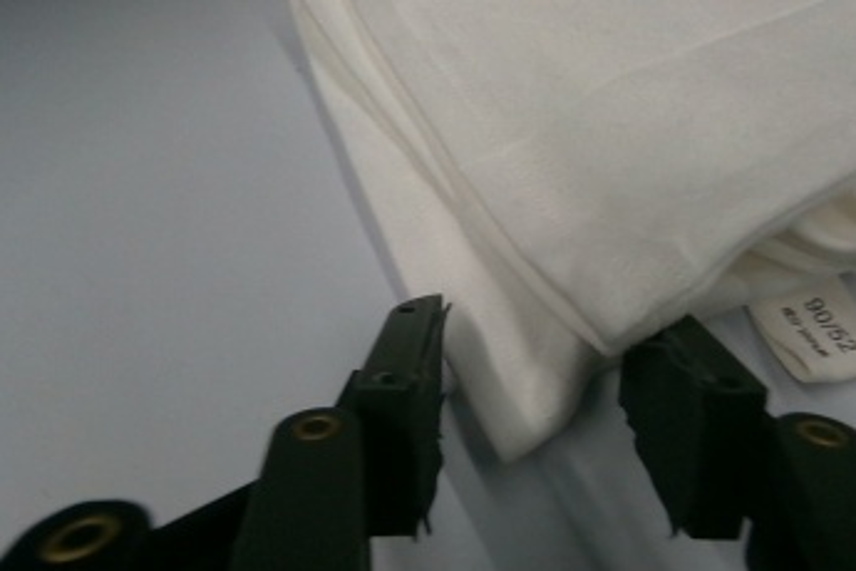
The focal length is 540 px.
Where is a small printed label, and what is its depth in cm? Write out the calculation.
Position in the image: (824, 328)
Edges: (791, 291), (849, 378)
Size in pixels = √((849 - 791)² + (378 - 291)²) = 105 px
Real size ≈ 2.0 cm
Depth = focal length × real size / size in pixels = 540 × 2.0 / 105 = 10.3 cm
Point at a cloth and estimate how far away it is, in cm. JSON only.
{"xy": [651, 137], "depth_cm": 10.3}
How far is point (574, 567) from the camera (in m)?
0.097
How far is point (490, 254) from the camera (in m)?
0.111
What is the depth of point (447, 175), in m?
0.118
